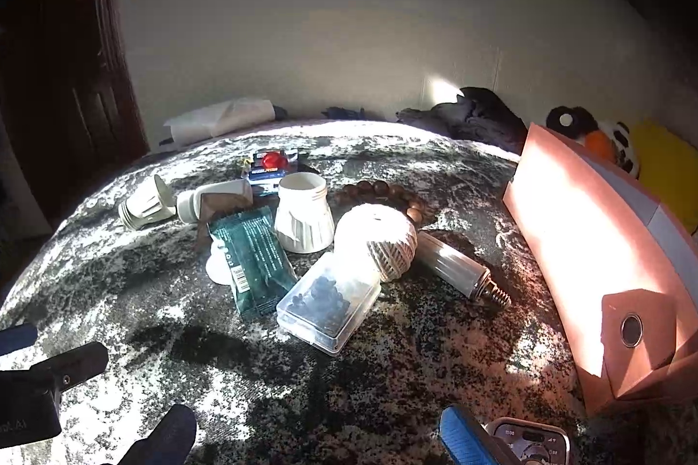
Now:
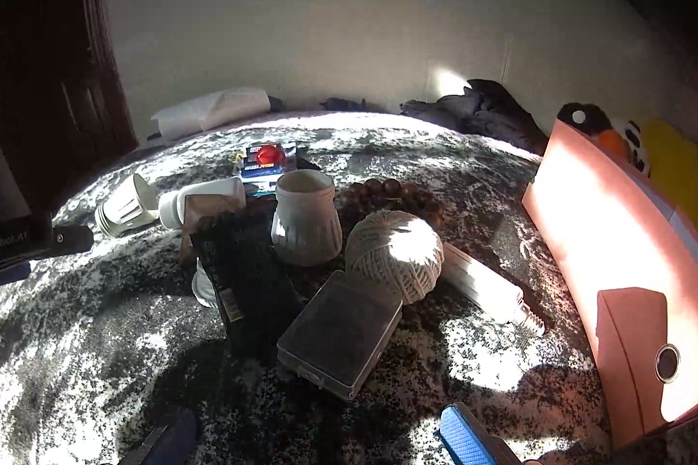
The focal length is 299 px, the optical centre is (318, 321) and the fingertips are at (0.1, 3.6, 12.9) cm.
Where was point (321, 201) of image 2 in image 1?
[315, 197]
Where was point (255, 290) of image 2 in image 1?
[260, 269]
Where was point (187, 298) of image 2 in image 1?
[202, 278]
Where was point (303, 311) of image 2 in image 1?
[299, 283]
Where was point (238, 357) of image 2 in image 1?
[245, 321]
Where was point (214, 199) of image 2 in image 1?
[226, 197]
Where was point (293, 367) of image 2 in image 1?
[289, 326]
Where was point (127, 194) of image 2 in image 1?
[148, 192]
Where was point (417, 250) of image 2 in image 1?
[392, 235]
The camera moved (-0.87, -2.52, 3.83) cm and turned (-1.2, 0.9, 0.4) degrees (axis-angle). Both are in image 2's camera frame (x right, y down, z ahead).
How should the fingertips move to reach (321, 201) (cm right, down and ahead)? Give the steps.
Same point in image 1: (315, 197)
Lens distortion: small
Without the rotation = (315, 197) rotated by (1.2, -0.9, -0.4) degrees = (309, 190)
Shift in x = 309 - 321 = -12 px
Pixels from centre = 309 - 318 = -9 px
Depth = (focal length * move right - pixels from centre * move ahead) / shift = (299 * (-0.87) - (-9) * 3.83) / (-12) = (-260.13 - (-34.47)) / (-12) = -225.66 / (-12) = 18.8 cm
Right of the camera: about 0.2 cm
Down from the camera: about -8.1 cm
Offset = (right, down, depth) - fingertips = (0.2, -8.1, 18.8) - (0.1, 3.6, 12.9) = (0.1, -11.7, 5.9) cm
Would the fingertips close on that exact spot? no
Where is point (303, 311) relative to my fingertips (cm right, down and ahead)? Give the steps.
Same point in image 1: (299, 283)
Lens distortion: small
Without the rotation = (299, 283) rotated by (1.2, -0.9, -0.4) degrees = (294, 277)
Shift in y = 277 - 311 = -34 px
Pixels from centre = 277 - 321 = -44 px
Depth = (focal length * move down - pixels from centre * move ahead) / shift = (299 * (-2.52) - (-44) * 3.83) / (-34) = (-753.48 - (-168.52)) / (-34) = -584.96 / (-34) = 17.2 cm
Right of the camera = (x - centre x) * depth / focal length = (303 - 318) * 17.2 / 299 = -0.9 cm
Down from the camera = (y - centre y) * depth / focal length = (311 - 321) * 17.2 / 299 = -0.6 cm
Offset = (right, down, depth) - fingertips = (-0.9, -0.6, 17.2) - (0.1, 3.6, 12.9) = (-1.0, -4.2, 4.3) cm
Would the fingertips close on that exact spot? no
